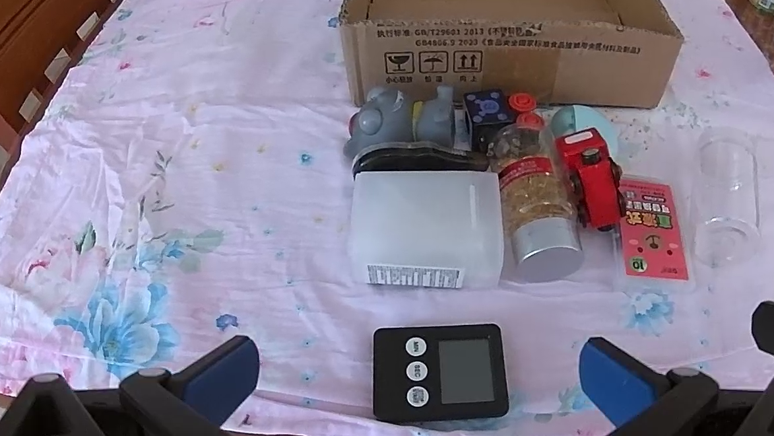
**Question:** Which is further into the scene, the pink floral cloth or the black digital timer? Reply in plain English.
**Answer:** Looking at the pink floral cloth and the black digital timer, the one further back is the pink floral cloth.

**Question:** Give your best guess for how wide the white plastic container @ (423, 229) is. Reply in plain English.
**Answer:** Width-wise, the white plastic container @ (423, 229) comes in at 8.0 cm.

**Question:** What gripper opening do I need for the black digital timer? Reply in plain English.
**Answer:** In reality, the black digital timer is 6.8 cm wide.

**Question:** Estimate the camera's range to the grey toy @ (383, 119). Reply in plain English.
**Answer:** The camera's distance to the grey toy @ (383, 119) comes out to 31.1 cm.

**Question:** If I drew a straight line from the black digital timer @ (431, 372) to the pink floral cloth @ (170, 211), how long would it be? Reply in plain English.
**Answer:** The straight-line distance between the black digital timer @ (431, 372) and the pink floral cloth @ (170, 211) is 20.8 cm.

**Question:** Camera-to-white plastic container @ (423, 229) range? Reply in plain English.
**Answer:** The white plastic container @ (423, 229) appears at a camera distance of 25.8 cm.

